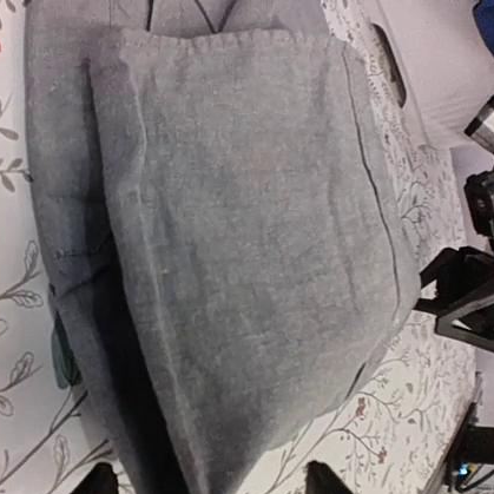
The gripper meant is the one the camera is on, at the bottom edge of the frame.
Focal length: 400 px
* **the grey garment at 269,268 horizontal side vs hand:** Right.
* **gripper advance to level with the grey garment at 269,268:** 2.5 inches.
